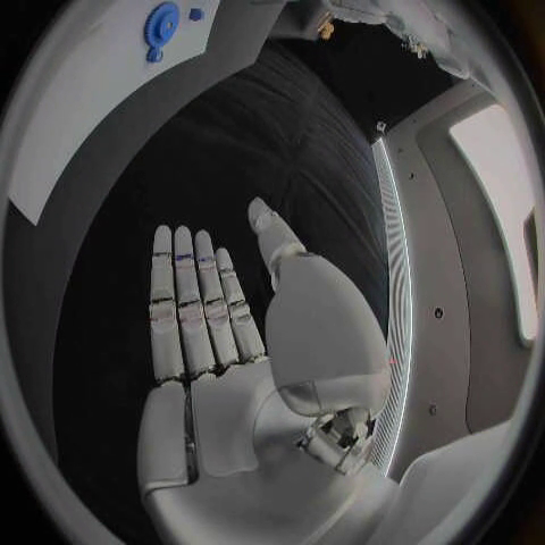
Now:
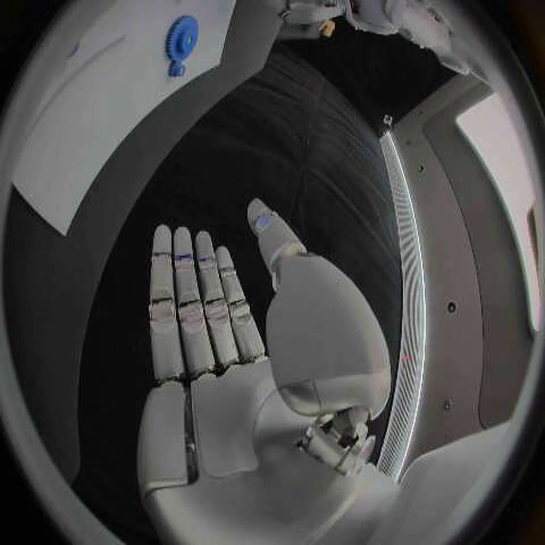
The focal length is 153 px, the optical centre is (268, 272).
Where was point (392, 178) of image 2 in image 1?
[382, 184]
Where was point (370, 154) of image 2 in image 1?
[361, 159]
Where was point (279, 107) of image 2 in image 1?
[271, 105]
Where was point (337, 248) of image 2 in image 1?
[324, 250]
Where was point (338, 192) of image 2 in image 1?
[327, 194]
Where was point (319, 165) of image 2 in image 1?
[308, 165]
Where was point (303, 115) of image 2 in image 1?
[295, 115]
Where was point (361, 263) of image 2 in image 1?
[348, 267]
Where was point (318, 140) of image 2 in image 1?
[309, 140]
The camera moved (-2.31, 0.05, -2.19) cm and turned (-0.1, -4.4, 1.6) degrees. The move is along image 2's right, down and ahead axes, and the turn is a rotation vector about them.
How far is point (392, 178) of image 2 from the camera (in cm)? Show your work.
Same point in image 1: (382, 184)
Lens distortion: too large to triangulate
Depth by eye ≈ 153.8 cm
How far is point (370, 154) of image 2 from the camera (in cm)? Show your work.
Same point in image 1: (361, 159)
Lens distortion: too large to triangulate
Depth by eye ≈ 142.8 cm
